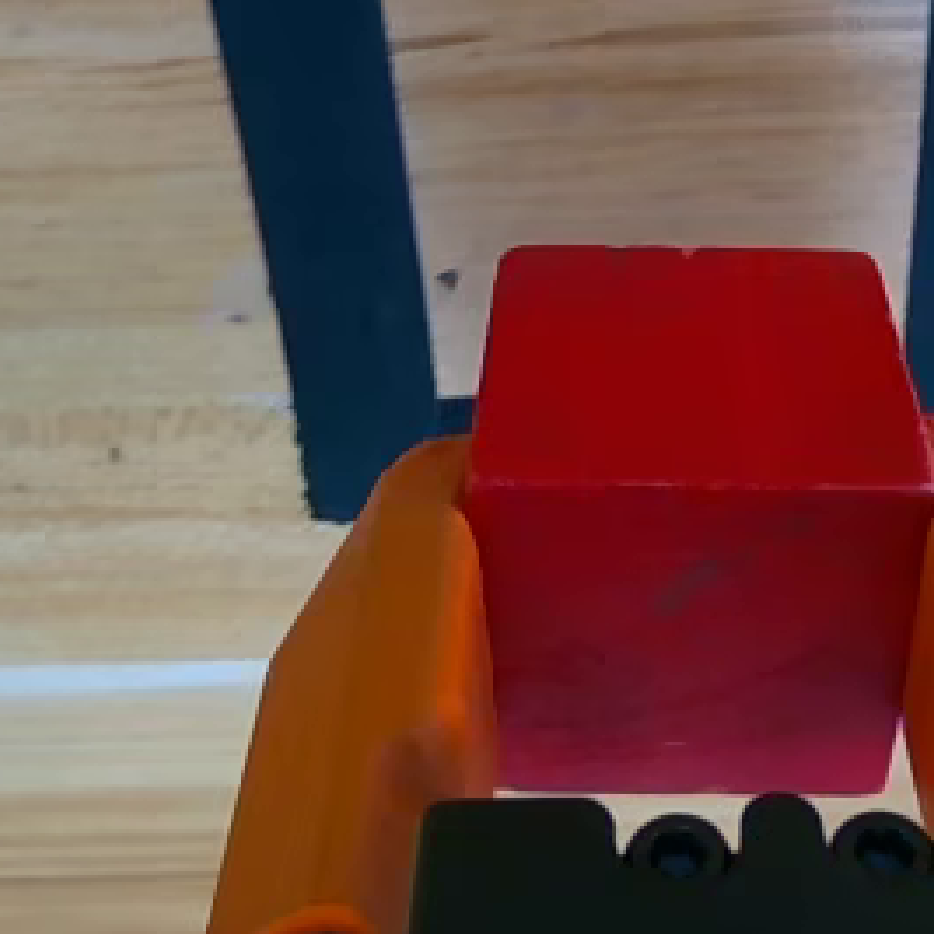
Measured across, the red cube comes to 3.9 cm.
